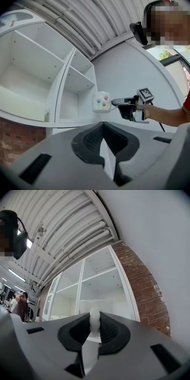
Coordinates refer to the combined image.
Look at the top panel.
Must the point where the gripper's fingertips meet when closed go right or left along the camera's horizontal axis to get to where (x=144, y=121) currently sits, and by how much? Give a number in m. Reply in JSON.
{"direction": "right", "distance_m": 0.172}

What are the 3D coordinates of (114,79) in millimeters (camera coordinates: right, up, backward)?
(292, 246, -812)

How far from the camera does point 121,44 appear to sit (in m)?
0.976

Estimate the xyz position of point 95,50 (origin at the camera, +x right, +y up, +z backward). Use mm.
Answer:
(-11, 1046, -1134)

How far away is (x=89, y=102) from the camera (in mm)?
475

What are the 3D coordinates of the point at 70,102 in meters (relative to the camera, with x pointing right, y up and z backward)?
(-0.228, -0.071, -0.510)

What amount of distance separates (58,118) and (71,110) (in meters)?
0.329

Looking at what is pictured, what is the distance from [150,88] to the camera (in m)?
0.461

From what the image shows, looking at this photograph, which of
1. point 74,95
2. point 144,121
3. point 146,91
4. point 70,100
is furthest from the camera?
point 74,95

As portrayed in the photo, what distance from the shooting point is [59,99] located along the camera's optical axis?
0.204 meters

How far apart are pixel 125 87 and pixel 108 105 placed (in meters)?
0.558

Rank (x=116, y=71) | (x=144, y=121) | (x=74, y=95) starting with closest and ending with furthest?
(x=144, y=121) < (x=74, y=95) < (x=116, y=71)

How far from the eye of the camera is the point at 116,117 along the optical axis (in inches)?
24.56

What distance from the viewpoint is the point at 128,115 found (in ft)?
0.777

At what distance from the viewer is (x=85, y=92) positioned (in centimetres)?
55.3

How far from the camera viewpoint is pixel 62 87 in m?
0.235

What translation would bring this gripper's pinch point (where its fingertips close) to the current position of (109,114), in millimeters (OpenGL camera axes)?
(165, -201, -577)

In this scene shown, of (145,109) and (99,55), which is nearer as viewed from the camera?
(145,109)

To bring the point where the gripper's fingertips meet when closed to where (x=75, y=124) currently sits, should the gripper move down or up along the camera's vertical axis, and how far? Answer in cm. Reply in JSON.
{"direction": "down", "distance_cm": 6.9}

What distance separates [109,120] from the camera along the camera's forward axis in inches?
26.05

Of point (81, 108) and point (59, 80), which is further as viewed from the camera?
point (81, 108)

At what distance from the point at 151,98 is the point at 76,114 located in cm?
56.3

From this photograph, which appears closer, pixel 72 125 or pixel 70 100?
pixel 72 125

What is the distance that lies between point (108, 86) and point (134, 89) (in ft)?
1.279

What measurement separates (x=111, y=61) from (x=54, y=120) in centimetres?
119.3

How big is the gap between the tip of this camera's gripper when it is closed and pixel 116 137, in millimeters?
44

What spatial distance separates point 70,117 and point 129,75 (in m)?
0.857
